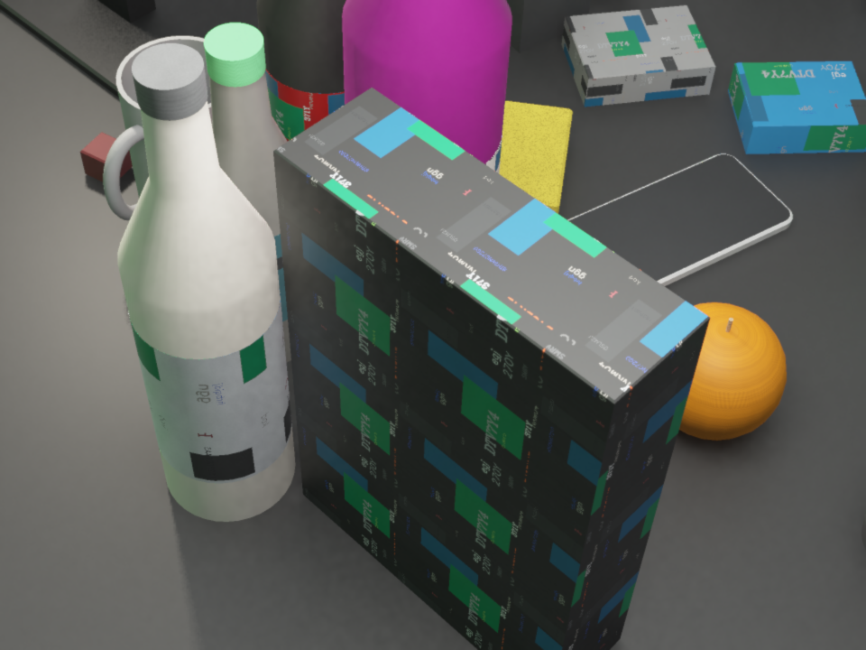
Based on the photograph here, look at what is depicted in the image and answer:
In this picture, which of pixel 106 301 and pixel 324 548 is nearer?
pixel 324 548

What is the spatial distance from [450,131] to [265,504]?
0.239 meters

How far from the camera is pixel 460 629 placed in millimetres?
743

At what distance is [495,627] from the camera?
0.707 metres

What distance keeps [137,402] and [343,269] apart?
0.926ft

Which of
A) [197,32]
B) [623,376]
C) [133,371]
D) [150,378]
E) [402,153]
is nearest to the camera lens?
[623,376]

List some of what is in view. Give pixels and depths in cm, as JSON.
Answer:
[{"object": "box", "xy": [637, 56], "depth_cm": 101.7}]

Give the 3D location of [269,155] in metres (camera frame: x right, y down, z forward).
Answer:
(-0.088, -0.091, 0.743)

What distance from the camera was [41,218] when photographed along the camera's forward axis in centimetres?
93.6

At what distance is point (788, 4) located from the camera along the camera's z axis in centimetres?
110.6

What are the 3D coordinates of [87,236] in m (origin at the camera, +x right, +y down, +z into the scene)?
(-0.232, -0.059, 0.926)

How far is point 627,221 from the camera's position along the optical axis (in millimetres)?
937

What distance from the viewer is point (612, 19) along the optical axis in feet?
3.423

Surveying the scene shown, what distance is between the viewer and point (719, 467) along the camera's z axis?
821 millimetres

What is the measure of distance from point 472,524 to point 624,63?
1.544ft

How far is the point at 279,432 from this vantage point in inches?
29.74

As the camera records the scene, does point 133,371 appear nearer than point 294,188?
No

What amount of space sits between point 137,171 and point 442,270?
41.8 centimetres
